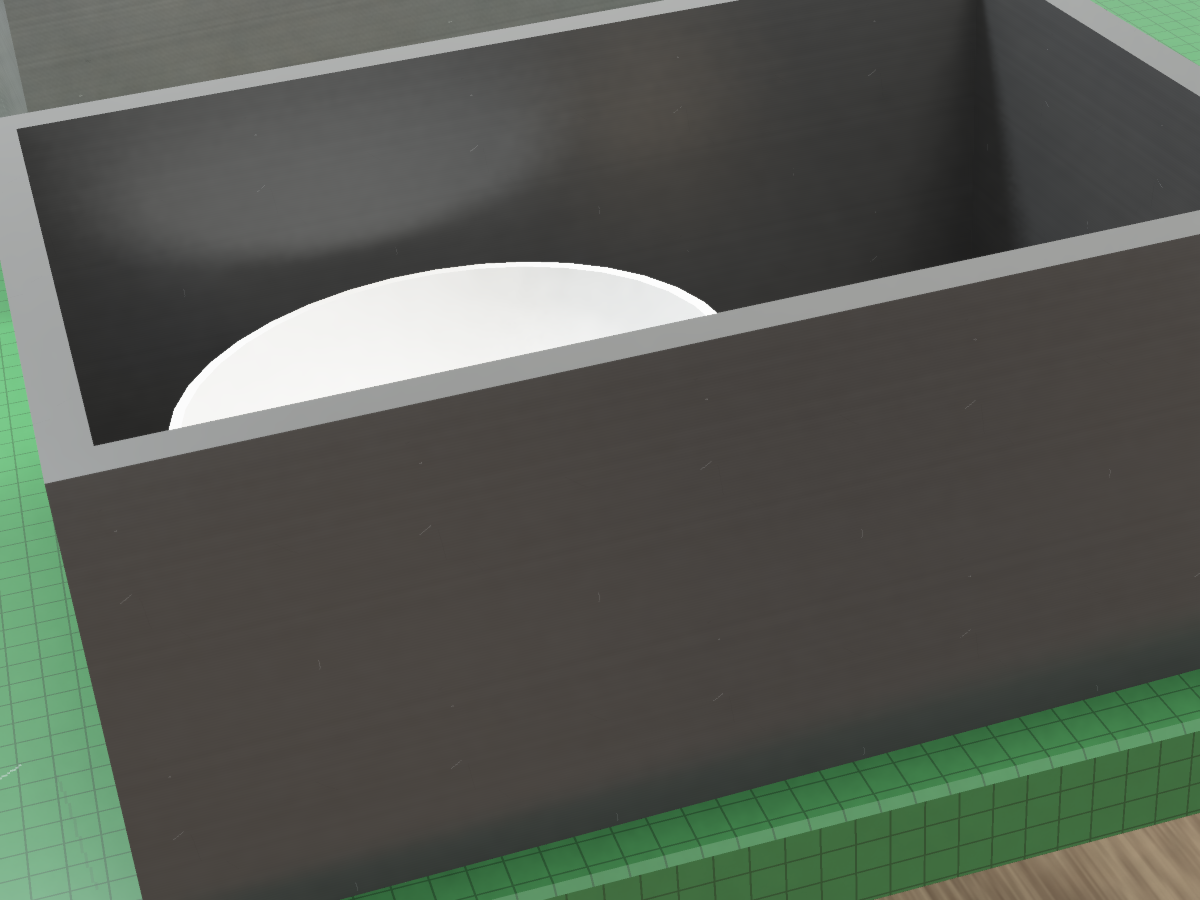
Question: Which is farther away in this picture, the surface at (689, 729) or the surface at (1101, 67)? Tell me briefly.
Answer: I think the surface at (1101, 67).

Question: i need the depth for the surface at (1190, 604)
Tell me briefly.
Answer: Roughly 523 millimeters.

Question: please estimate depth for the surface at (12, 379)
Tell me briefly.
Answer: Close to 709 millimeters.

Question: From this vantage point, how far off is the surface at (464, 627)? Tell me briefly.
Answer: About 459 millimeters.

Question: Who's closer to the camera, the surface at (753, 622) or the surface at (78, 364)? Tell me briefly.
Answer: The surface at (753, 622), it seems.

